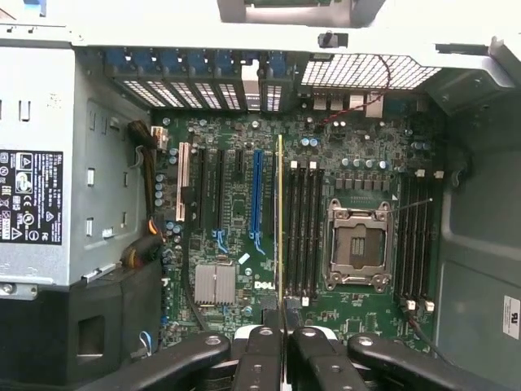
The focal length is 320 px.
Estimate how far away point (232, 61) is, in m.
0.244
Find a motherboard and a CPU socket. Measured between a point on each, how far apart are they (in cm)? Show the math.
Motherboard: pixel (359, 195), depth: about 35.8 cm
CPU socket: pixel (356, 234), depth: about 35.6 cm
Offset in the image plane: about 4.4 cm
Depth offset = 35.8 - 35.6 = 0.2 cm
Distance = sqrt(offset in the image plane^2 + depth offset^2) = sqrt(4.4^2 + 0.2^2) = 4.4 cm
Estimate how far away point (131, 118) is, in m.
0.311
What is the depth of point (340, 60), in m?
0.254
